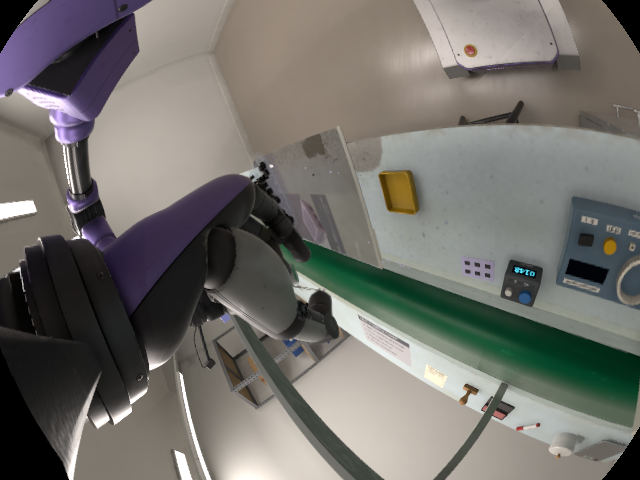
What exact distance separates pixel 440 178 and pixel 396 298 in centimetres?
43.4

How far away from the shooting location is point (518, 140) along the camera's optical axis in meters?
0.198

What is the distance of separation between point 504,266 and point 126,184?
326.4 cm

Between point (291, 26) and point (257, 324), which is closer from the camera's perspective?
point (257, 324)

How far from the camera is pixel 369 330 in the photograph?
3.213 feet

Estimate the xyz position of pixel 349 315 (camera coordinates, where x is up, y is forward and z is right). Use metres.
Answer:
(-0.381, 1.077, 0.149)

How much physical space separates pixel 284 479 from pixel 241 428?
29.57 inches

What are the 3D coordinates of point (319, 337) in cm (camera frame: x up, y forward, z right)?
(-9.2, 19.8, 0.0)

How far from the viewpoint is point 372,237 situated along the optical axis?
59.5cm

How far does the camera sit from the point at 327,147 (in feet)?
1.751

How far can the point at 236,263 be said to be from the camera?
0.121 metres

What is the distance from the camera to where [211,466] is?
3.969 ft

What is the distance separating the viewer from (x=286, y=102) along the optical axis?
171.8 cm

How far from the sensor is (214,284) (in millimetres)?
119

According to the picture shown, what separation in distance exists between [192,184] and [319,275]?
7.597 feet

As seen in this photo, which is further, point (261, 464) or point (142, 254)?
point (261, 464)

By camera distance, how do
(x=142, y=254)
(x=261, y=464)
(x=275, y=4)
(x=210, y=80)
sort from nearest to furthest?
(x=142, y=254)
(x=275, y=4)
(x=261, y=464)
(x=210, y=80)

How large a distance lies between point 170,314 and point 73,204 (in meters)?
0.665

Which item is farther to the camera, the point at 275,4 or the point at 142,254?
the point at 275,4

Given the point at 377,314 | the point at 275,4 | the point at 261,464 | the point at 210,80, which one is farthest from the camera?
the point at 210,80

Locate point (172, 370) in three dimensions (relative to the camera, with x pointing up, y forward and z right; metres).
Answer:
(-1.849, 2.298, -2.090)

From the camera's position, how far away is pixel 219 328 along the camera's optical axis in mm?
3021

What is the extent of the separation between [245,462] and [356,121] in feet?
9.902
